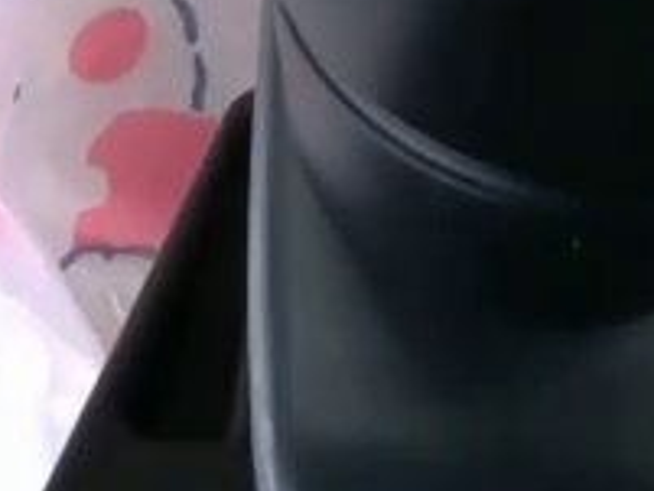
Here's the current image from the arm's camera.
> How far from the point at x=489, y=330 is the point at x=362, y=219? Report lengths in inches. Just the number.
0.4
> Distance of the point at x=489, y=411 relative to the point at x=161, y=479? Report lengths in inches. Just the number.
1.1
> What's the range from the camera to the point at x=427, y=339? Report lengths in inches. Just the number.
2.7
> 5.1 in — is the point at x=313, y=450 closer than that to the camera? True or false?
true
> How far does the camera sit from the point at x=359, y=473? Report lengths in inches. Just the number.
2.6
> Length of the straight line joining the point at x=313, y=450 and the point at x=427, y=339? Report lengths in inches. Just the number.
0.4
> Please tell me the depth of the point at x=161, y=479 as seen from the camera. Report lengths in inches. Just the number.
3.2
